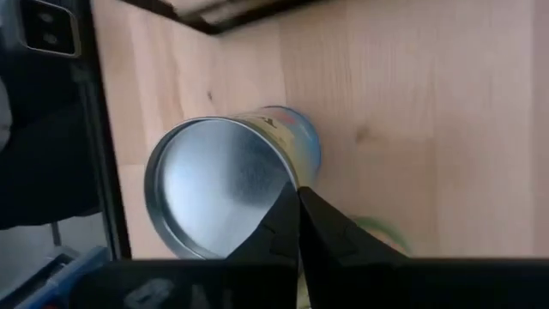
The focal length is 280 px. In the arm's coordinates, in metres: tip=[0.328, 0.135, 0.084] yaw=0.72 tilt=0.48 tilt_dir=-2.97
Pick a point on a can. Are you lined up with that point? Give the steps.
Can: pixel (226, 160)
Spot straight below the gripper: (343, 167)
Gap right in the image ≈ -0.029 m
Gap up in the image ≈ 0.015 m
Image right, in the arm's axes = (cos(yaw), sin(yaw)) = (cos(0.72), sin(0.72)) = (0.752, 0.659)
Image up, in the arm's axes = (-sin(yaw), cos(yaw)) = (-0.659, 0.752)
Move = gap right · image right + gap up · image up = -0.029 · (0.752, 0.659) + 0.015 · (-0.659, 0.752) = (-0.032, -0.008) m
Target = tip + move = (0.328, 0.135) + (-0.032, -0.008) = (0.296, 0.127) m
Distance to move = √((-0.032)² + (-0.008)²) = 0.033 m
Lined up (within 0.02 m)? 0.033 ≥ 0.02, so no
